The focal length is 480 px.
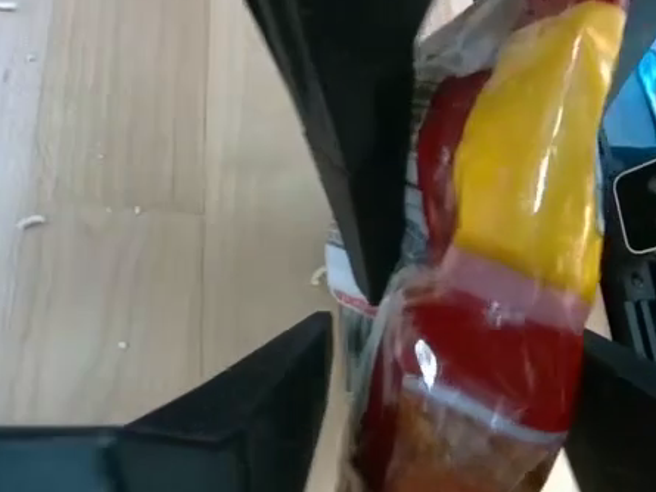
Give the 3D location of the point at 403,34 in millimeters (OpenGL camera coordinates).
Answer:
(11, 30, -67)

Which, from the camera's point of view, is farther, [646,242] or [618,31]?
[646,242]

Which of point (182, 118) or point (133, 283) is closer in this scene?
point (133, 283)

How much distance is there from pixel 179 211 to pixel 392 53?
0.350 ft

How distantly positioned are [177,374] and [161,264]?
0.033 meters

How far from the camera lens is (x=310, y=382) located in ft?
0.286

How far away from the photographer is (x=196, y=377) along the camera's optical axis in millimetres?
145

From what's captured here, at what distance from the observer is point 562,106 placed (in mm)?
62

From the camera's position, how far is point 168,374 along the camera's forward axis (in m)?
0.142

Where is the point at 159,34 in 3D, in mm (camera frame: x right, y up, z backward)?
(-58, 73, -173)

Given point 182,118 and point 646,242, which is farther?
point 646,242

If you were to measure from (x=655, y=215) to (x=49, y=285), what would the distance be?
0.240m

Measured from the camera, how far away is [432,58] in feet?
0.287

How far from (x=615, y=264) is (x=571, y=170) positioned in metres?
0.196

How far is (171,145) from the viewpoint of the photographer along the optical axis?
0.535 feet

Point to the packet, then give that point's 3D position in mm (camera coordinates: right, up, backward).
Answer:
[501,271], at (25, -4, -67)

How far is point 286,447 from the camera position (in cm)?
7.6

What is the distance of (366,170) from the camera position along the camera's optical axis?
80 millimetres
